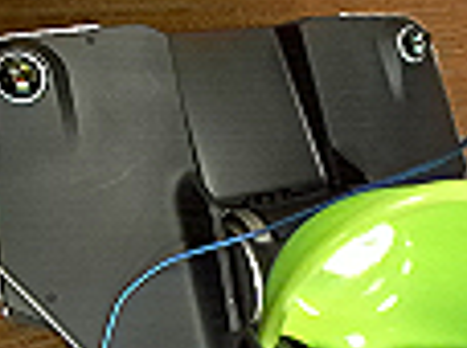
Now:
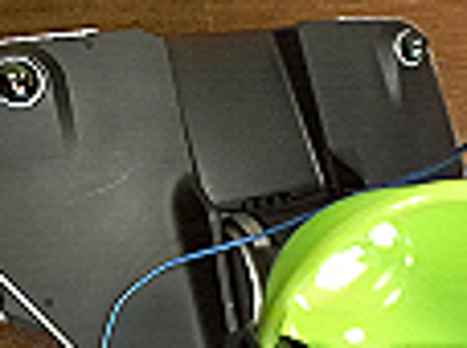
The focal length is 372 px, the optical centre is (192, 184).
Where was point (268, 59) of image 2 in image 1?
[270, 55]
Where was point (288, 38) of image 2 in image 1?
[289, 34]
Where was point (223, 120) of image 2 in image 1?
[225, 116]
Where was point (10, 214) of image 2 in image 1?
[12, 210]
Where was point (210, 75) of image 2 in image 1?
[212, 71]
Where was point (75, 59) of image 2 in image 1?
[77, 55]
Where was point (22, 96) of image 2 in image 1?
[25, 92]
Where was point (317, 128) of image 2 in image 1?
[317, 120]
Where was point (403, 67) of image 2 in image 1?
[405, 63]
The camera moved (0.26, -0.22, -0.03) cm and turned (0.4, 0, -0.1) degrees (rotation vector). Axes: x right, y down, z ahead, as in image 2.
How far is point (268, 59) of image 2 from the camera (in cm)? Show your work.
Match in image 1: (270, 55)
Lens distortion: small
Corrected for the turn = (270, 55) rotated by (-0.4, 0, 0.1) degrees = (270, 58)
Disparity in x = 270 − 268 = 2 px, too small to triangulate
Depth ≈ 54.2 cm
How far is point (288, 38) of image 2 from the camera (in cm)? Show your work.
Match in image 1: (289, 34)
Lens distortion: small
Corrected for the turn = (289, 34) rotated by (-0.4, 0, 0.1) degrees = (289, 37)
Disparity in x = 289 − 288 = 1 px, too small to triangulate
Depth ≈ 53.1 cm
